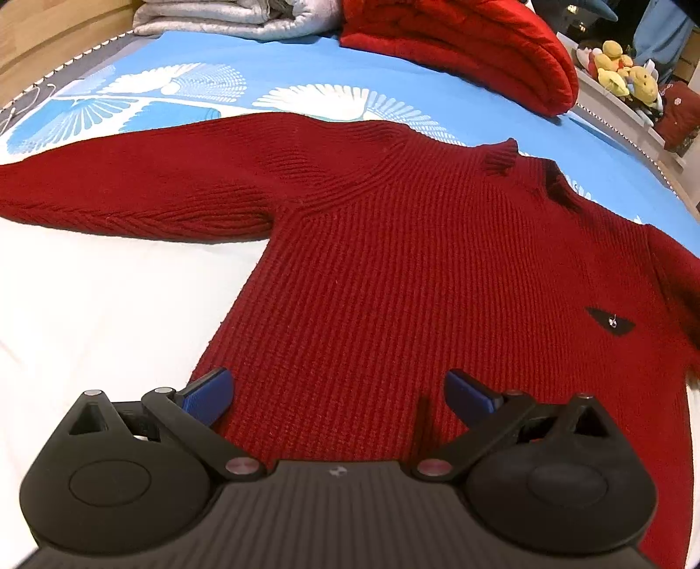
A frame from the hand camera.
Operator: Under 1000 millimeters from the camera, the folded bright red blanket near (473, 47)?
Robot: yes
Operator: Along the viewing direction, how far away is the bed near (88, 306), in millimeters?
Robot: 176 millimeters
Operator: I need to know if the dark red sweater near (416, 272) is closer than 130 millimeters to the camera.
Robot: no
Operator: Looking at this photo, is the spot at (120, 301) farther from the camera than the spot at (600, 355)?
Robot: no
